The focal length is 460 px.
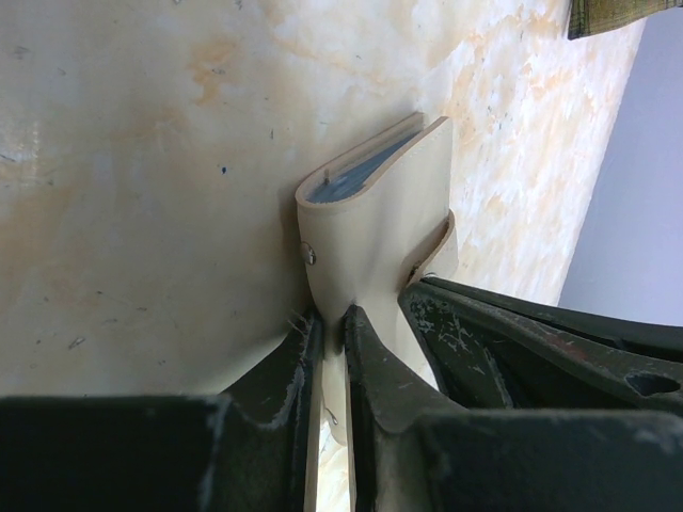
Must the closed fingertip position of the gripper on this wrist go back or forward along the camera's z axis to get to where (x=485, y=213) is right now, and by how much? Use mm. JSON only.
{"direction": "forward", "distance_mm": 110}

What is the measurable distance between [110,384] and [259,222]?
0.171 ft

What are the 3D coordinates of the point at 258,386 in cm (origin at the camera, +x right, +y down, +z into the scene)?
(-1.5, 2.4, 8.3)

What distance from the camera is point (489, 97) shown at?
21.6cm

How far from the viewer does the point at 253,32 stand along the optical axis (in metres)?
0.102

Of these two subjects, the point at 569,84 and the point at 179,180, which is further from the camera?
the point at 569,84

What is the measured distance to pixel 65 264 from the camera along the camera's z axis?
0.084 m

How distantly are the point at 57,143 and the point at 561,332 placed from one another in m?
0.124

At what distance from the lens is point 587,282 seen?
23.24 inches

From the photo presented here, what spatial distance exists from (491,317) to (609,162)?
0.521m

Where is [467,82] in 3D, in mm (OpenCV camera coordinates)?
(53, -73, 194)

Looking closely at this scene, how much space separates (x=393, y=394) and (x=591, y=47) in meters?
0.353

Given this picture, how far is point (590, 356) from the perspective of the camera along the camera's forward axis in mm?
111

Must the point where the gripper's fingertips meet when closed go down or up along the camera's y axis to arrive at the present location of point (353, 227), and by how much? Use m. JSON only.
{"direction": "up", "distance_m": 0.027}

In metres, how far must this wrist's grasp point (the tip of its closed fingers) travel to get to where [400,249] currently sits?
0.033

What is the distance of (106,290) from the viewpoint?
9.2 centimetres

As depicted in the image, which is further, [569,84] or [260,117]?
[569,84]

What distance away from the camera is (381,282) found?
0.499 ft

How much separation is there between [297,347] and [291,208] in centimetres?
3.8

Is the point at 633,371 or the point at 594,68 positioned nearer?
the point at 633,371

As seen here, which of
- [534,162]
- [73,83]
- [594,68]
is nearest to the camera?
[73,83]

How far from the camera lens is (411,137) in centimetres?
16.2

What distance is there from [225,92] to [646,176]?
0.574 metres

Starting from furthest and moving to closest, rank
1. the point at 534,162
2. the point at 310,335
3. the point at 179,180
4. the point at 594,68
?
the point at 594,68
the point at 534,162
the point at 310,335
the point at 179,180

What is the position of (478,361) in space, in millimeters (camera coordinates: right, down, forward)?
(40, 31, 137)

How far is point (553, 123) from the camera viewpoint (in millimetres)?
315

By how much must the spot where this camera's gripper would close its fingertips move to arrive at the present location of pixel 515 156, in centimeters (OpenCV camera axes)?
(10.6, -7.8, 12.3)
